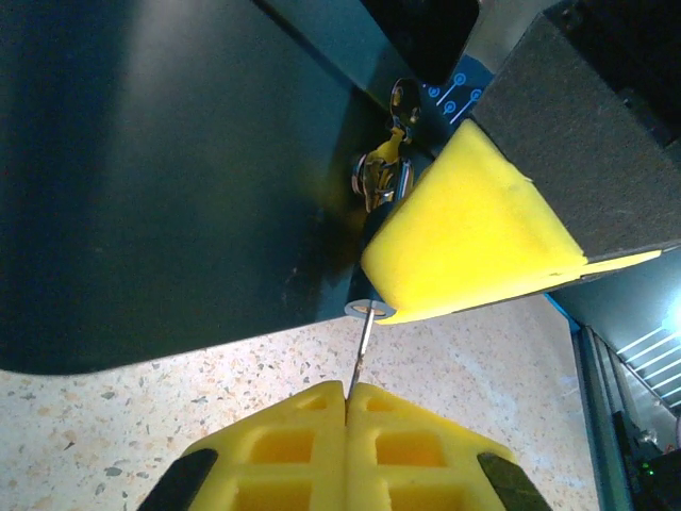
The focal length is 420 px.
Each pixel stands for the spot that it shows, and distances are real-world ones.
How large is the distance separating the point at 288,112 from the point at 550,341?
20.32 inches

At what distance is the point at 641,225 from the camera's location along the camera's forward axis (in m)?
0.077

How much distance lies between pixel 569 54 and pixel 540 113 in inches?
0.46

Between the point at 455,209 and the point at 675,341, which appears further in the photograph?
the point at 675,341

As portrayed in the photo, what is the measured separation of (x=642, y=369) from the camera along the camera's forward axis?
63.8cm

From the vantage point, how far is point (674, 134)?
0.077m

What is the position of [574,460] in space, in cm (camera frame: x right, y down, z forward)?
(19.1, 16.8, 33.6)

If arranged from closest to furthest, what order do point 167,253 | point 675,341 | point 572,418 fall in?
point 167,253 < point 572,418 < point 675,341

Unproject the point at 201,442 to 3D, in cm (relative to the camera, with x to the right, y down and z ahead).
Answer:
(-2.3, 3.1, 6.8)

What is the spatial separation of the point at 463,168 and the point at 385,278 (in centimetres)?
2.7

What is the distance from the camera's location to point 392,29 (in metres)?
0.140

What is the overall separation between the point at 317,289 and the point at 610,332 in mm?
704

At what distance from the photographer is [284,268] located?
87 mm

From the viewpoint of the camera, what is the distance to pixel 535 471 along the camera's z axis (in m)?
0.290

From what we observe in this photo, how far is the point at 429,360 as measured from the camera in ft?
0.984

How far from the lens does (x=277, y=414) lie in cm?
7.6

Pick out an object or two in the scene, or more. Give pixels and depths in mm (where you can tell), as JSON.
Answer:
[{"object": "small padlock", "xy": [381, 179], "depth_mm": 101}, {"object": "dark-blue painted tin", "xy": [160, 160], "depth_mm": 57}, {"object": "key", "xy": [361, 351]}]

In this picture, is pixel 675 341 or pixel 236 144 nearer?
pixel 236 144
